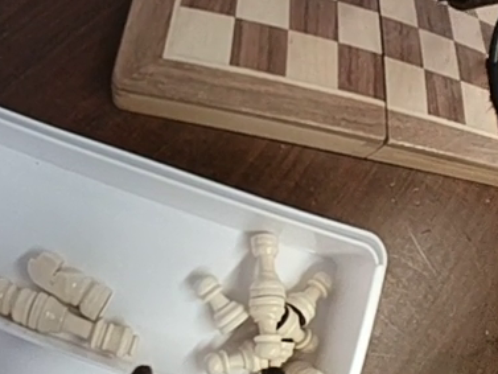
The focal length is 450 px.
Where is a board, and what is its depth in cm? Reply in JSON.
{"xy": [288, 20], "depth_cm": 23.5}
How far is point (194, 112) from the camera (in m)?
0.220
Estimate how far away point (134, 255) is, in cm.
20.3
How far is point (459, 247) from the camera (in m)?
0.237
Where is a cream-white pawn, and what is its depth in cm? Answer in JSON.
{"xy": [229, 313], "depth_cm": 18.9}
